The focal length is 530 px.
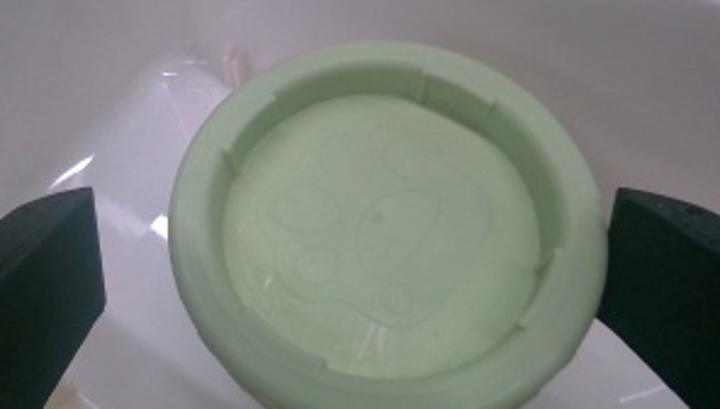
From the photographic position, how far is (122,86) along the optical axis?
0.189 meters

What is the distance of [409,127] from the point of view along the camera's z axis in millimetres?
116

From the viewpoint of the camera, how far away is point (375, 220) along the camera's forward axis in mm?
106

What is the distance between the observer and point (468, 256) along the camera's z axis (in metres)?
0.103

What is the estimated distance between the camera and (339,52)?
0.116 m

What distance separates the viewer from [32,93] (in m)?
0.157

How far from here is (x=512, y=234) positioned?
0.105 meters

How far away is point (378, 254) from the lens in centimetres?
10.3

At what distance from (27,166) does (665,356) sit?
183mm

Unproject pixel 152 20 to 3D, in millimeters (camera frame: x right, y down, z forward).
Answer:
(-76, -67, 182)

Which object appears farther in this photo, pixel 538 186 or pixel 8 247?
pixel 538 186

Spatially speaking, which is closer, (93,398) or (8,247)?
(8,247)

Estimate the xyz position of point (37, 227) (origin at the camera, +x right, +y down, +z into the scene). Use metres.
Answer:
(-0.046, 0.003, 0.071)

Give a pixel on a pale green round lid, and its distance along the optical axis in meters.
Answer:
(387, 232), 0.105 meters

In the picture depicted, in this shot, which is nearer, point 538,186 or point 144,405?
point 538,186

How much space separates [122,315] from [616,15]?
0.514 feet

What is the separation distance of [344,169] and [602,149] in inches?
3.02

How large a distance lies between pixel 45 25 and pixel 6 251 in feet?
0.381
